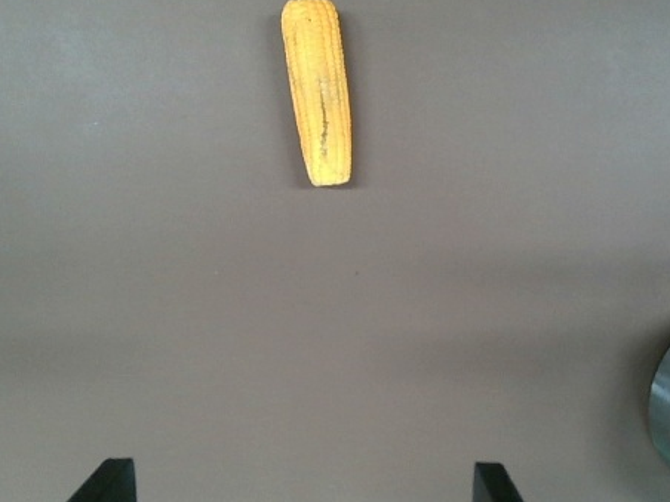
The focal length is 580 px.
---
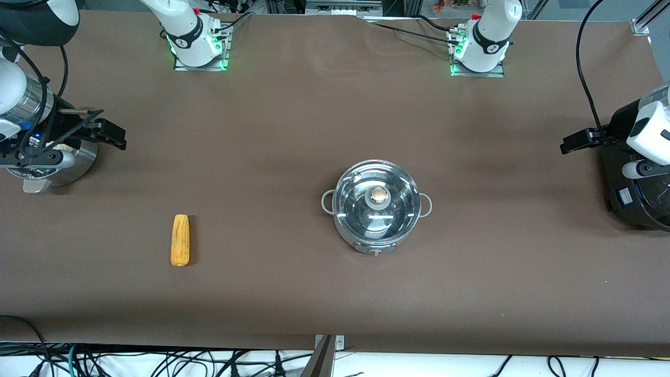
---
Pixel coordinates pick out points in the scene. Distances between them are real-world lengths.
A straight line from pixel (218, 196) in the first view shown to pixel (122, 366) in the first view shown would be twenty centimetres long.
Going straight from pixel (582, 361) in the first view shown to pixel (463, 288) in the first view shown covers fifteen centimetres.
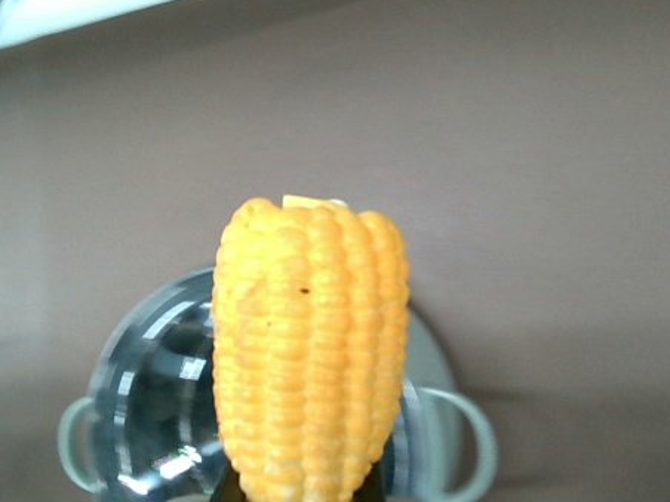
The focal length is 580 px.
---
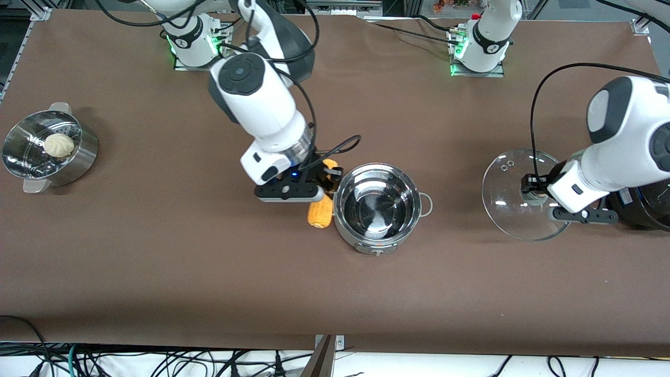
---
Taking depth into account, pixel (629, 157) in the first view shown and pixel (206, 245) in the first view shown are forty-one centimetres apart.
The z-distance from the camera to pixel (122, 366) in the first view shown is fifty-seven centimetres.
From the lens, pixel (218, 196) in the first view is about fifty-four centimetres away.
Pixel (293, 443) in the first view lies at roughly fifty-nine centimetres from the camera.
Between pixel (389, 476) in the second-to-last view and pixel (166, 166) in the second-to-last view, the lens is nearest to pixel (389, 476) in the second-to-last view.
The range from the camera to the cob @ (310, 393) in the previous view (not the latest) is twelve centimetres.
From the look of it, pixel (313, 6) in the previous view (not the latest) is fifty-two centimetres from the camera.
